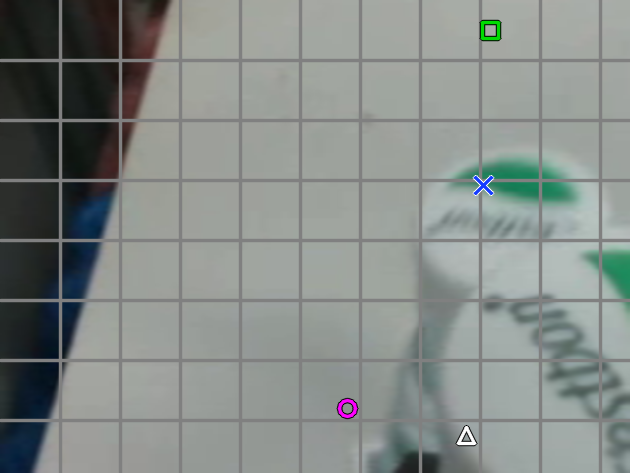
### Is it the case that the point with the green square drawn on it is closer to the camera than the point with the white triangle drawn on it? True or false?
false

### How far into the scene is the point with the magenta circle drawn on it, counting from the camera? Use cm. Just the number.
44.8

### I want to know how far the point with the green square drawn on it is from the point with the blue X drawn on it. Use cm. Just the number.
32.1

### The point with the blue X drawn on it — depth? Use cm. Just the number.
23.8

